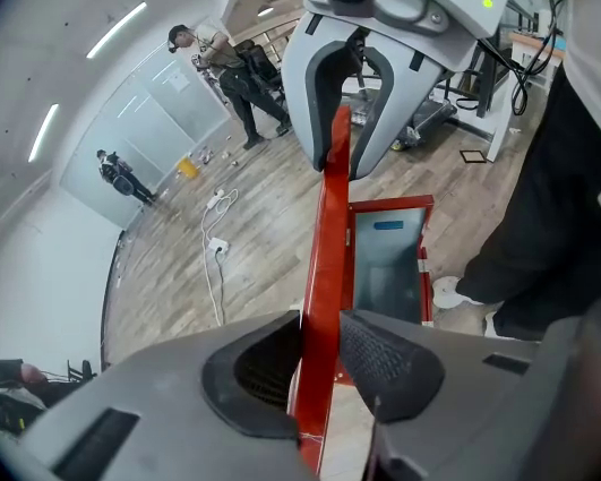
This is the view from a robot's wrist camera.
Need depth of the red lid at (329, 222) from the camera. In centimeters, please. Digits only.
12.5
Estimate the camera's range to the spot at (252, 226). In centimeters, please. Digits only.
126.5
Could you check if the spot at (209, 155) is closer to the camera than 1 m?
No
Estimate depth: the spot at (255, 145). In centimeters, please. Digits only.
193.0
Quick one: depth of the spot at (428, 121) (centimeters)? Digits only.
73.8
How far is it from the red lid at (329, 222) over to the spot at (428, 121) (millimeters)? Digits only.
1208
